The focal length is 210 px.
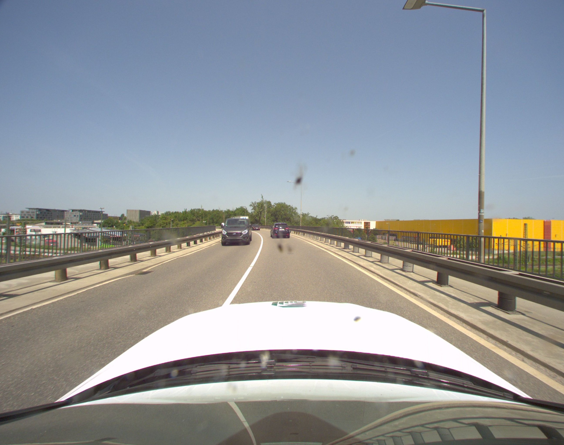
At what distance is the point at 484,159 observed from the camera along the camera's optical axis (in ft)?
23.0

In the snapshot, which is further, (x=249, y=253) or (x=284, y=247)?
(x=284, y=247)

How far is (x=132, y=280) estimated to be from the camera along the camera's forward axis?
601 centimetres

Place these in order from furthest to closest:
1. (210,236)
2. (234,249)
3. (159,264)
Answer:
(210,236), (234,249), (159,264)

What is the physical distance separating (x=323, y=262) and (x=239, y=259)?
3559 millimetres

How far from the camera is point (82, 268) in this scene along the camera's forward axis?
697 cm

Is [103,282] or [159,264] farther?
[159,264]

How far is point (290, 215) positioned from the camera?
6591 centimetres

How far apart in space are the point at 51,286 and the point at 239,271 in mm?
4487

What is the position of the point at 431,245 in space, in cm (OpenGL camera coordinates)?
(598, -99, -865)

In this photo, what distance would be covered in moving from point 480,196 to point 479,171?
0.82m

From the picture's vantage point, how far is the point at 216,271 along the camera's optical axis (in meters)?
6.85

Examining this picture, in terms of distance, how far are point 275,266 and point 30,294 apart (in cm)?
587

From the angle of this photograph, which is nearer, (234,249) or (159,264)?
(159,264)

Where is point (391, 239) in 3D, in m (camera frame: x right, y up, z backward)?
(5.89, -1.01, -11.76)

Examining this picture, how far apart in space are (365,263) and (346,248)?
3.97 meters

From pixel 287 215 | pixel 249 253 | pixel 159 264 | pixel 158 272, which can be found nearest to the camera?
pixel 158 272

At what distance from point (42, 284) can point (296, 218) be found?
2431 inches

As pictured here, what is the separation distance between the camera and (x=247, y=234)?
1591cm

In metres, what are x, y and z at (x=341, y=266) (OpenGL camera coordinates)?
(1.92, -1.54, -7.33)

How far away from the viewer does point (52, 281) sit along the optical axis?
17.6 ft

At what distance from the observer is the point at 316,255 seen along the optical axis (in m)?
9.59

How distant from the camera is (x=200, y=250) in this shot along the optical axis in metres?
12.2
